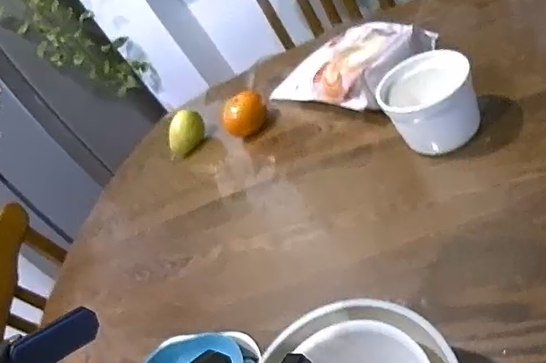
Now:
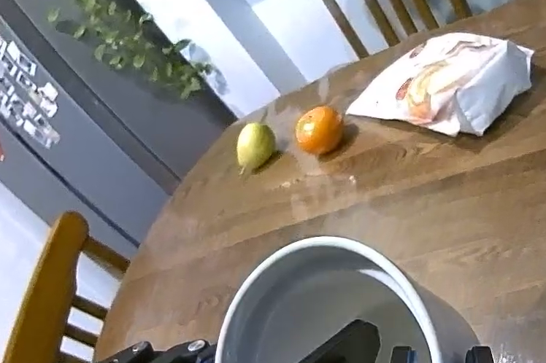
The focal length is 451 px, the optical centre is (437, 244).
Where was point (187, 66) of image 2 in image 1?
[124, 64]
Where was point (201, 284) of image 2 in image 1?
[134, 261]
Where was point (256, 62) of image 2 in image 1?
[189, 58]
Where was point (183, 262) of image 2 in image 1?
[118, 243]
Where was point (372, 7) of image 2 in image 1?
[302, 4]
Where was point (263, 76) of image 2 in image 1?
[195, 73]
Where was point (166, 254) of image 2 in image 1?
[102, 236]
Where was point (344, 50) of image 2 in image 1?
[272, 44]
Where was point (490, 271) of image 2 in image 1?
[390, 224]
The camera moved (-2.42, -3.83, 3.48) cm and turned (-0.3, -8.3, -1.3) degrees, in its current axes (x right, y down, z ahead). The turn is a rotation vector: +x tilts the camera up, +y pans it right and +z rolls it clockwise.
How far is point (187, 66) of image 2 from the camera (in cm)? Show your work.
In image 1: (124, 64)
Lens distortion: too large to triangulate
Depth by eye ≈ 130.8 cm
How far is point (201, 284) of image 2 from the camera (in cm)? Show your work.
In image 1: (134, 261)
Lens distortion: too large to triangulate
Depth by eye ≈ 50.4 cm
